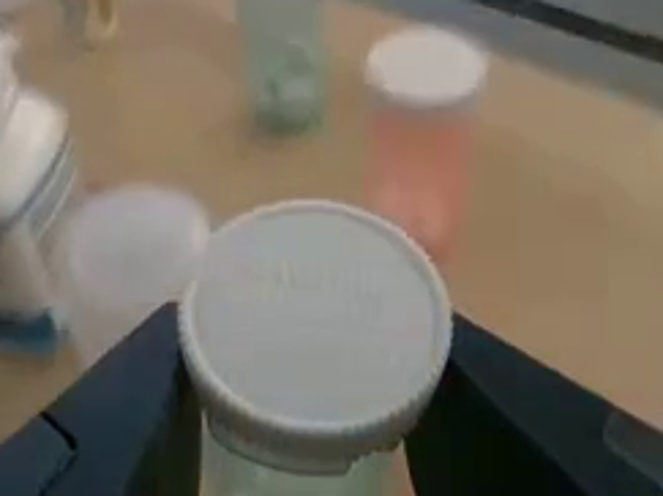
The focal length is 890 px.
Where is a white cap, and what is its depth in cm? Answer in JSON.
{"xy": [315, 309], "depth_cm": 8.5}
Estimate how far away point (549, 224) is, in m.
0.25
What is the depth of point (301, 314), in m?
0.09
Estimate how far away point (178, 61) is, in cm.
30.5
